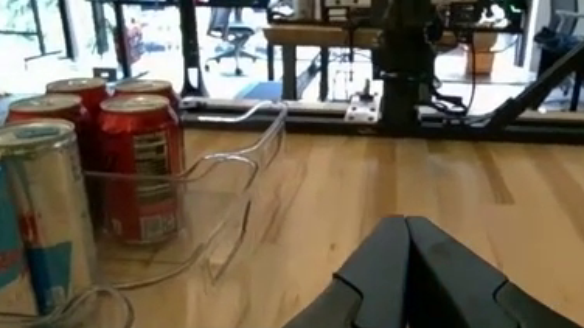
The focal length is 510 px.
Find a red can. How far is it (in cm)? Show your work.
Location: (139, 120)
Opposite edges: (140, 95), (140, 243)
Apparent span = 243 - 95 = 148 px
Physical span ≈ 12.4 cm
Distance from the camera = focal length · physical span / apparent span = 510 · 12.4 / 148 = 42.7 cm
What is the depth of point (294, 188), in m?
0.51
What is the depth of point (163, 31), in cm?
346.1
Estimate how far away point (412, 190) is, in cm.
51.1
